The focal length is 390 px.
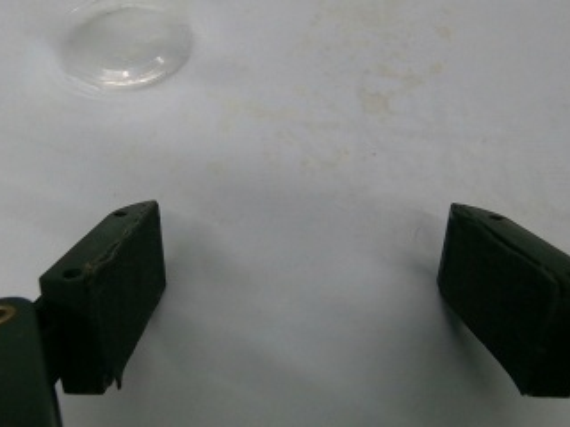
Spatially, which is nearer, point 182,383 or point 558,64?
point 182,383

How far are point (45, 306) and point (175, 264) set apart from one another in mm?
45

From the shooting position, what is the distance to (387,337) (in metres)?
0.099

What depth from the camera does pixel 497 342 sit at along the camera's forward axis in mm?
74

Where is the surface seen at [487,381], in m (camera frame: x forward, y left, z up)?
(0.095, -0.049, -0.041)

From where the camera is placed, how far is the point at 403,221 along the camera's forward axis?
11.5 cm

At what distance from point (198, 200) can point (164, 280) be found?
2.6 centimetres

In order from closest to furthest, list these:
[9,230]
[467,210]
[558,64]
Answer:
[467,210] → [9,230] → [558,64]

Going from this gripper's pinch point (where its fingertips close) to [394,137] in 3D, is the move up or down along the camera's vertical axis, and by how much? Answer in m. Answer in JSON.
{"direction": "up", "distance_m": 0.034}

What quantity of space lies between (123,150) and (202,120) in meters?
0.027

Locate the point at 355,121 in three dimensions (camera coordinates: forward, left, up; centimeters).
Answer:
(13.2, -2.4, 3.1)

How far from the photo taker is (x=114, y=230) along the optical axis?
74 millimetres

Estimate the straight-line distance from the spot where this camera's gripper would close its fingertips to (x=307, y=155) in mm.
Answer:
29

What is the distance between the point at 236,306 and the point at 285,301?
0.043 feet

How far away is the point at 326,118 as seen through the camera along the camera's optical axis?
0.433 ft

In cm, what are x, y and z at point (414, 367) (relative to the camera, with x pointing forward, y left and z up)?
(9.6, -3.2, -3.8)

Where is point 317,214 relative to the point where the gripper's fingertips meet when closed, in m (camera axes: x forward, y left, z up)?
(0.002, -0.005, 0.008)

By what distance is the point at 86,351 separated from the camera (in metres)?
0.062

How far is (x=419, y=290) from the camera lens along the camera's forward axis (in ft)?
0.345

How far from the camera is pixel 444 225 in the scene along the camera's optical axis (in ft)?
0.378

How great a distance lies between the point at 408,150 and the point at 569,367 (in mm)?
78

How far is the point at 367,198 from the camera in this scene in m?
0.118

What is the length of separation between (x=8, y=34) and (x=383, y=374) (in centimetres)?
17.5

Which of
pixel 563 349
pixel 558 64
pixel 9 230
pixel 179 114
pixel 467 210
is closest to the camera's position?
pixel 563 349

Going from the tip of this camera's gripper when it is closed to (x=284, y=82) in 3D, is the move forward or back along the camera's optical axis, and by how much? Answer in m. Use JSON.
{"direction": "forward", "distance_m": 0.026}

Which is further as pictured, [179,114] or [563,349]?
[179,114]

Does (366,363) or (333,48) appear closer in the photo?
(366,363)
